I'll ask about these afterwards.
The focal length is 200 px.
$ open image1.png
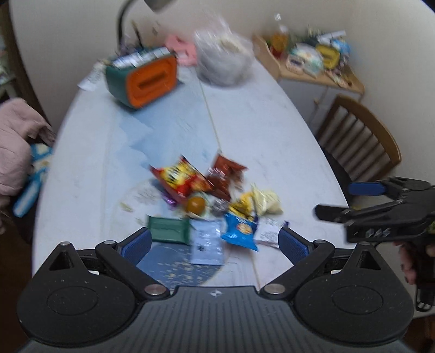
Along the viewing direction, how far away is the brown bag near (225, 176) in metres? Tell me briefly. Looks like 0.413 m.
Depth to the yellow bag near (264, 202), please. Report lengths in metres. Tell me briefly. Depth: 0.396 m.
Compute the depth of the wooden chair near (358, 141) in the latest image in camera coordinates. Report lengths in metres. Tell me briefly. About 0.857 m.
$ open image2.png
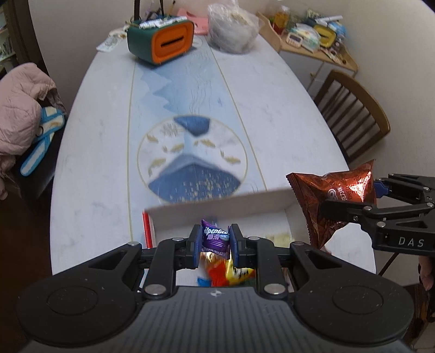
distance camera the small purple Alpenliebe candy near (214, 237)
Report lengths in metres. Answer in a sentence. The small purple Alpenliebe candy near (214, 237) sits about 0.142 m away.
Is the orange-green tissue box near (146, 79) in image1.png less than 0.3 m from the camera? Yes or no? no
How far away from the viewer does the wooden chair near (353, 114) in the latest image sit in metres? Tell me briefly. Roughly 0.912 m from the viewpoint.
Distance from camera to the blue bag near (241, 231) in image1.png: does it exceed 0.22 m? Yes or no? yes
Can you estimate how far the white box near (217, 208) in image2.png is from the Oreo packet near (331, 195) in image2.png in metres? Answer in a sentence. I'd say 0.198 m.
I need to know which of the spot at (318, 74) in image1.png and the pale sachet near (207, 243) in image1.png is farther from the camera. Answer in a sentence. The spot at (318, 74) in image1.png is the farther one.
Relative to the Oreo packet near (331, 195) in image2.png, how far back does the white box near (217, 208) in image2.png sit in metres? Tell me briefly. Close to 0.166 m.
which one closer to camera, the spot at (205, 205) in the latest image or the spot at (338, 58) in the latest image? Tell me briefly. The spot at (205, 205) in the latest image, it seems.
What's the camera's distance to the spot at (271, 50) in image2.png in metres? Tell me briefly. 0.775 m or so.
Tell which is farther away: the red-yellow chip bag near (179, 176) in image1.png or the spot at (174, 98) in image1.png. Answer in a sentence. The more distant is the spot at (174, 98) in image1.png.
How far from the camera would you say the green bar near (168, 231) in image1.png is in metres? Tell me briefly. Somewhere near 0.379 m.
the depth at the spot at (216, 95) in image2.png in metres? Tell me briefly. Roughly 0.558 m.
